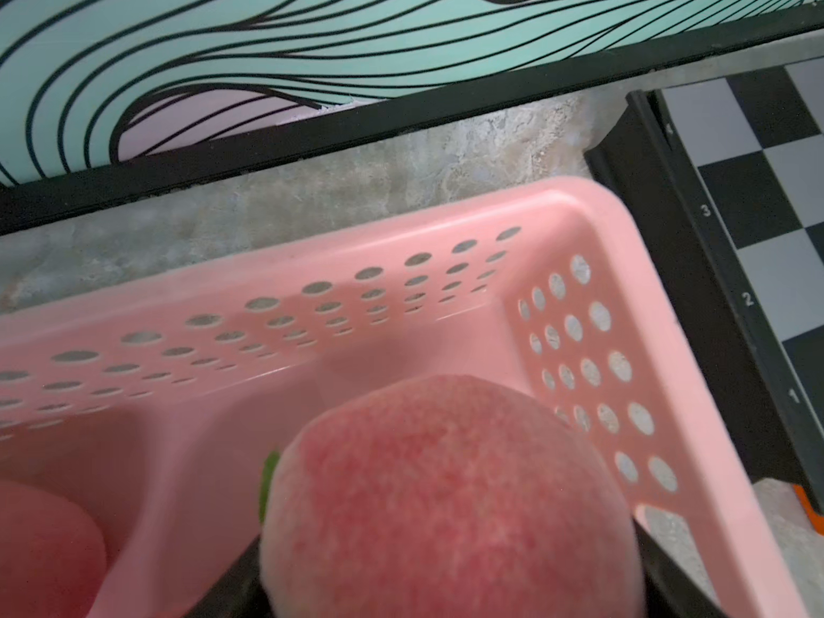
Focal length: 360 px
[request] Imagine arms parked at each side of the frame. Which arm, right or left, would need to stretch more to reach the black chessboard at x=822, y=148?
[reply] left
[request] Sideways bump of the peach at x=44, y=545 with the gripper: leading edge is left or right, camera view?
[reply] left
